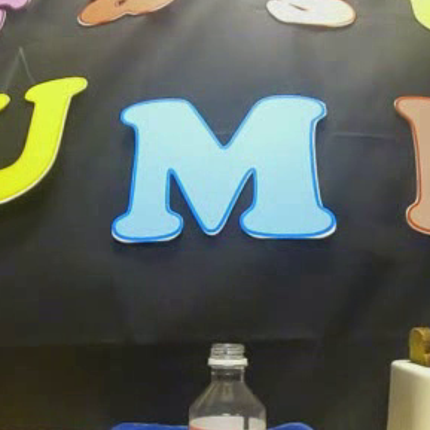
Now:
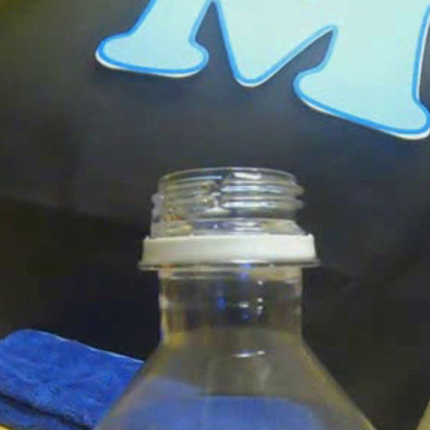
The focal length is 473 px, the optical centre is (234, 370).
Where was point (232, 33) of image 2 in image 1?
[191, 196]
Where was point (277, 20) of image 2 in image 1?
[215, 175]
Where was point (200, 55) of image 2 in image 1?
[177, 220]
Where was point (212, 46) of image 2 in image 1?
[182, 211]
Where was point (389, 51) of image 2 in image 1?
[293, 174]
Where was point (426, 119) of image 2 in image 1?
[330, 218]
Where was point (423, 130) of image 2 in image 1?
[330, 227]
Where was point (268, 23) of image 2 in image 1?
[210, 180]
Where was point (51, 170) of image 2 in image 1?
[111, 315]
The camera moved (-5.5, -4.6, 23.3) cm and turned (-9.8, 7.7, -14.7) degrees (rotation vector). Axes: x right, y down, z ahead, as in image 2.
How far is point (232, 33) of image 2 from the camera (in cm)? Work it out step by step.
Same point in image 1: (191, 196)
Lens distortion: too large to triangulate
Depth by eye ≈ 32.4 cm
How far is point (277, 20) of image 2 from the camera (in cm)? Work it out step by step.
Same point in image 1: (215, 175)
Lens distortion: too large to triangulate
Depth by eye ≈ 32.2 cm
